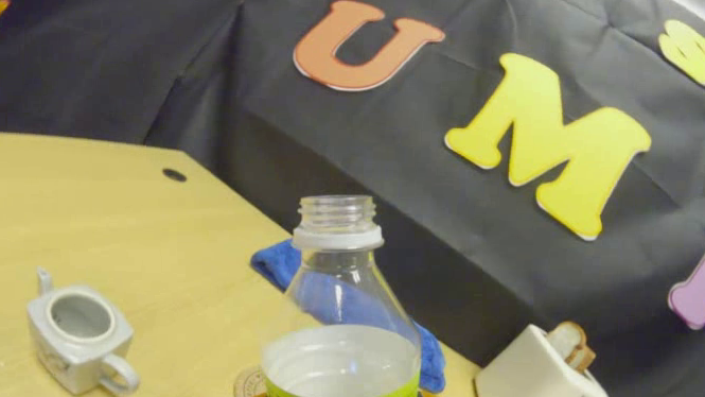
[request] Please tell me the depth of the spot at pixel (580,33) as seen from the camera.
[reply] ~63.3 cm
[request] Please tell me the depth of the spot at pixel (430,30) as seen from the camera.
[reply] ~78.2 cm
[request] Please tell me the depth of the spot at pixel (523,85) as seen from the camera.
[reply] ~66.3 cm
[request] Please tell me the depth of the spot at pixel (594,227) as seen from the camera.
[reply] ~54.5 cm
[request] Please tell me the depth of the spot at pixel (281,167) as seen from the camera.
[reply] ~83.8 cm
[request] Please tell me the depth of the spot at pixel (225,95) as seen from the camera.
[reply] ~97.6 cm
